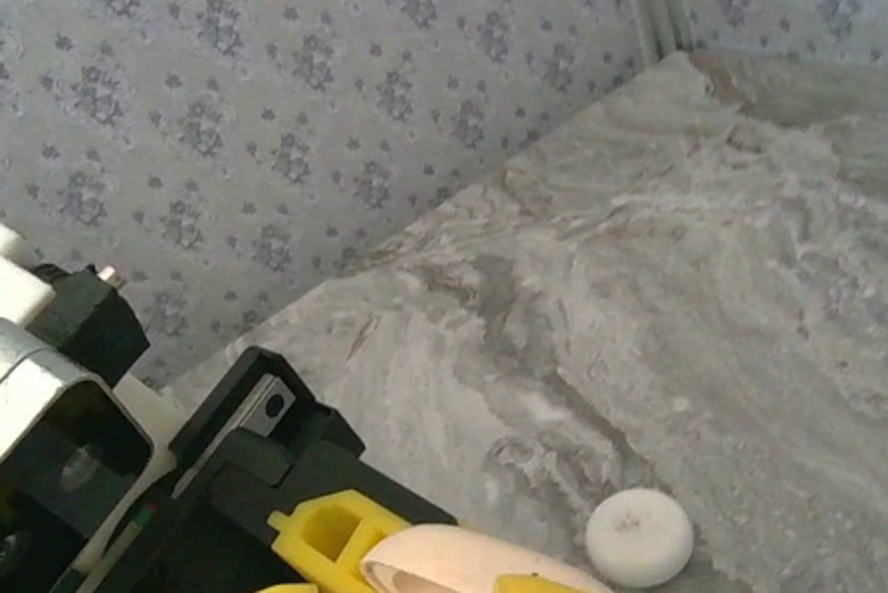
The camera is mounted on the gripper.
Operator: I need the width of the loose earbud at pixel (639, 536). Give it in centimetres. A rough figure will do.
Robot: Roughly 5 cm.
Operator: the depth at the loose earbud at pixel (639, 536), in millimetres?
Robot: Looks like 357 mm.
